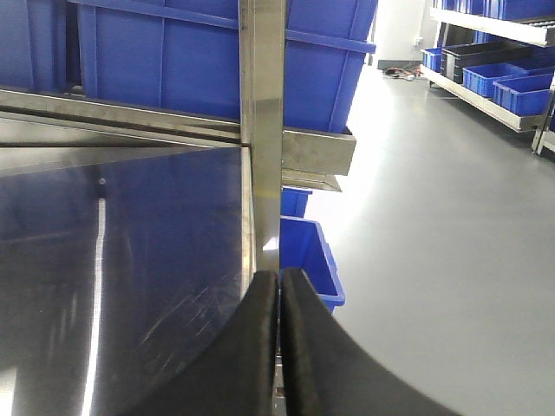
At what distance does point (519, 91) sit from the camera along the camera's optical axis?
2.956 metres

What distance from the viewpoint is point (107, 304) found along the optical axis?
339 mm

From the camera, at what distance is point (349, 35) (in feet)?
2.278

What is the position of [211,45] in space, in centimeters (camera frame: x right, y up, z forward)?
(-10.5, 23.7, 68.4)

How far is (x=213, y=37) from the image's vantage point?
677 millimetres

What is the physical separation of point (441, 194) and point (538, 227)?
45.9 cm

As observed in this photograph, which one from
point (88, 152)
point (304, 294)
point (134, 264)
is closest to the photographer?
point (304, 294)

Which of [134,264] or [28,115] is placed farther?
[28,115]

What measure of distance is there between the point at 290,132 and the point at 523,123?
8.569ft

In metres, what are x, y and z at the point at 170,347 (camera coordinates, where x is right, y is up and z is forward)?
(-0.075, -0.108, 0.302)

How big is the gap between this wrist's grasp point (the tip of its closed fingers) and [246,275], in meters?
0.260

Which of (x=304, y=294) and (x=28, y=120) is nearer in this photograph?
(x=304, y=294)

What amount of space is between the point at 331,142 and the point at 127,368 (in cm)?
52.4

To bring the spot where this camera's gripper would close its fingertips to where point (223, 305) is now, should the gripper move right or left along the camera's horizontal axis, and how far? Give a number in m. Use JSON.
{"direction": "left", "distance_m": 0.043}

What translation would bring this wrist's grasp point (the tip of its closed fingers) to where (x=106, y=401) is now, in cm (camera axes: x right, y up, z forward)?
(-10.4, -9.6, 14.2)

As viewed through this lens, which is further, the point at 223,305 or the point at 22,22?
the point at 22,22

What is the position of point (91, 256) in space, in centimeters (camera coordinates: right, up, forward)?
(-17.0, -5.7, 39.5)

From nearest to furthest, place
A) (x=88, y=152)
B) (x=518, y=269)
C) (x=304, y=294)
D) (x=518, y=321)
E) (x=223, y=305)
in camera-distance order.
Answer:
(x=304, y=294) < (x=223, y=305) < (x=88, y=152) < (x=518, y=321) < (x=518, y=269)

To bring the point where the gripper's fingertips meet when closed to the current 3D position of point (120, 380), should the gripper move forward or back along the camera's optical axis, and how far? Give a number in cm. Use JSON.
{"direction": "forward", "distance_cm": 15.7}

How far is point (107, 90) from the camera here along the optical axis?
0.711m

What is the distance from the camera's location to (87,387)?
271 mm

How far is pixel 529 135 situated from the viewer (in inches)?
119.61

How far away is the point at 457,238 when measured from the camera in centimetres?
188.9

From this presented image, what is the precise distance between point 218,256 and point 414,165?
2.367 m

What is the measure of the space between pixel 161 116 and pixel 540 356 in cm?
131.6

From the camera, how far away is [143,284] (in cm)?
36.3

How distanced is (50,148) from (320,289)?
758mm
